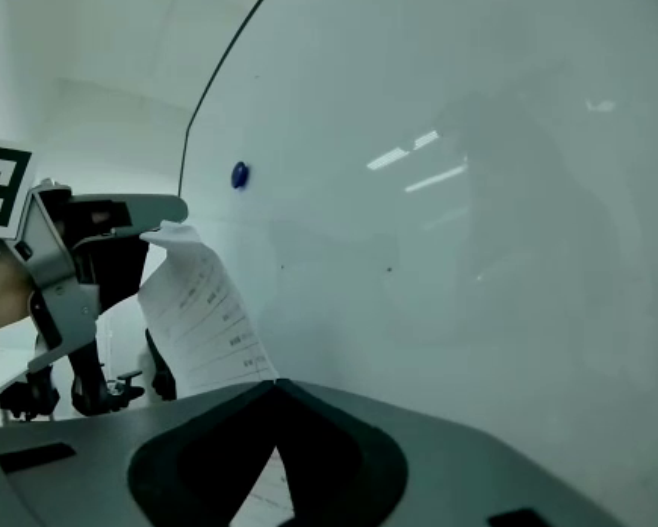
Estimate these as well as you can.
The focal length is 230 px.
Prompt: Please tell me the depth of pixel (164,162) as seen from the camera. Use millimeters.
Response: 2139 mm

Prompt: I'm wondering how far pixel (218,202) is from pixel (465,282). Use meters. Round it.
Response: 0.28 m

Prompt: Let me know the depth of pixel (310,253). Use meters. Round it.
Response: 0.14 m

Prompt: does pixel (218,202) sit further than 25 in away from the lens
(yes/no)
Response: no

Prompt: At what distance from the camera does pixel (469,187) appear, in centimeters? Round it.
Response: 8 cm

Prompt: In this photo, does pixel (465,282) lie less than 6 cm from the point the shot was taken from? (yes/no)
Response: no

